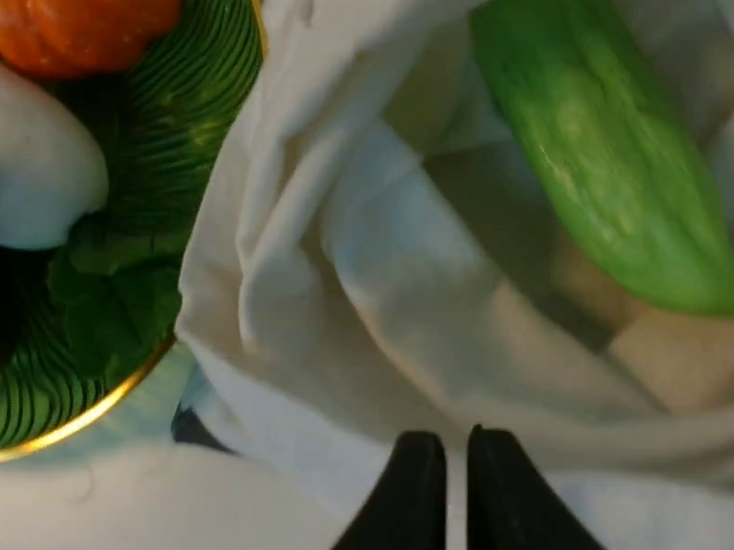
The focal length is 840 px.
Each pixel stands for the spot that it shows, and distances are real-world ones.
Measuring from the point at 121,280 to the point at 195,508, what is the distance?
81 mm

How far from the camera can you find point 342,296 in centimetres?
23.5

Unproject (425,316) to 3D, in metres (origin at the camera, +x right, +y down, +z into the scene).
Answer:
(0.016, 0.012, 0.231)

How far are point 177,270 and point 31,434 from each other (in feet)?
0.23

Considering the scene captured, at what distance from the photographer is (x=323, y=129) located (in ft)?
0.69

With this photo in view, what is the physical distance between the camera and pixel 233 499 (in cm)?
28.7

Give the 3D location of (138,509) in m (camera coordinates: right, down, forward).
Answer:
(-0.078, 0.080, 0.292)

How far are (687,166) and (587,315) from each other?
60 millimetres

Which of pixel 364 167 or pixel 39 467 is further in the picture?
pixel 39 467

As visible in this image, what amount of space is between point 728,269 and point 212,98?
0.576ft

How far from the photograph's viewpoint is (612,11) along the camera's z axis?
0.807ft

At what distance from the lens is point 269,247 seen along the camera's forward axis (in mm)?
217

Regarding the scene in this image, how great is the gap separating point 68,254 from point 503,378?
15.2 centimetres

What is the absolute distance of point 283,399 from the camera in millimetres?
213

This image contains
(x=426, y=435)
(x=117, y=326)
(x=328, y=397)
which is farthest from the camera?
(x=117, y=326)

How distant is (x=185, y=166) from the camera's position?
0.951 feet

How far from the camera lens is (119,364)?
0.28 metres

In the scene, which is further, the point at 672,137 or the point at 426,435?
the point at 672,137

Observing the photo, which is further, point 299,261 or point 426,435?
point 299,261

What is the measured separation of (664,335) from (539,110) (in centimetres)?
8.3

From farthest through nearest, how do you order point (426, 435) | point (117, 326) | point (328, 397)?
point (117, 326) > point (328, 397) > point (426, 435)

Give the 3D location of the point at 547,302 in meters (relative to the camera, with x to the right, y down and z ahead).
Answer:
(0.059, 0.009, 0.274)

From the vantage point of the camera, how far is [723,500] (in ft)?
0.62
